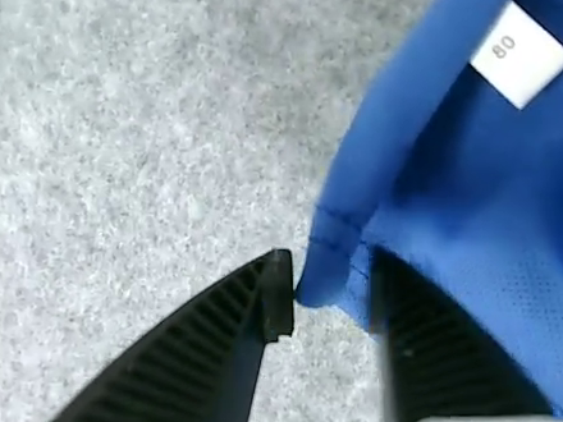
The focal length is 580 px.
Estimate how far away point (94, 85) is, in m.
0.168
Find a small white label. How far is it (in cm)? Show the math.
Pixel: (520, 56)
Endpoints: (489, 30), (546, 83)
Apparent size = √((546 - 489)² + (83 - 30)²) = 78 px
Physical size ≈ 1.6 cm
Distance from the camera = focal length · physical size / apparent size = 580 · 1.6 / 78 = 11.9 cm
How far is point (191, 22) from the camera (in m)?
0.153
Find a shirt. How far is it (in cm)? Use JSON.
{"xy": [558, 200], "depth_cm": 12.3}
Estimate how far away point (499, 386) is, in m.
0.087
